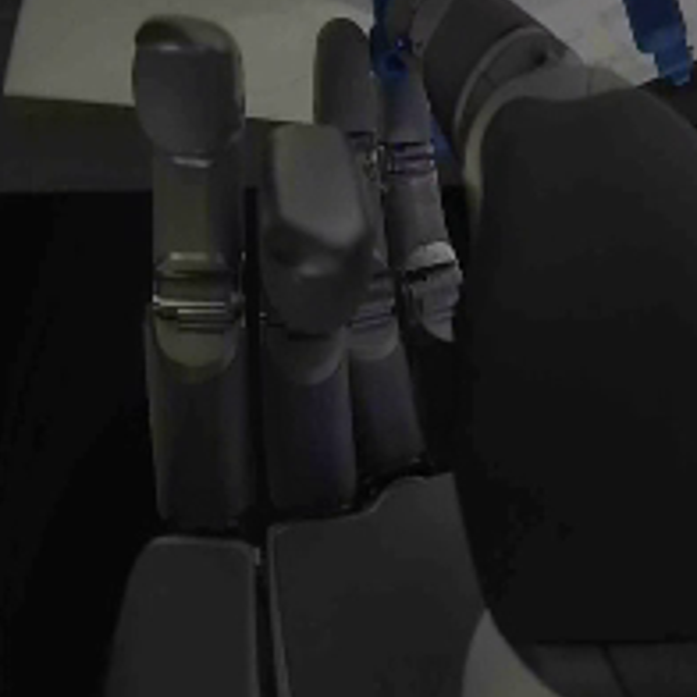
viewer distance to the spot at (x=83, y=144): 21 cm.
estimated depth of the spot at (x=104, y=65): 15 cm.
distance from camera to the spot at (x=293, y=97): 21 cm.
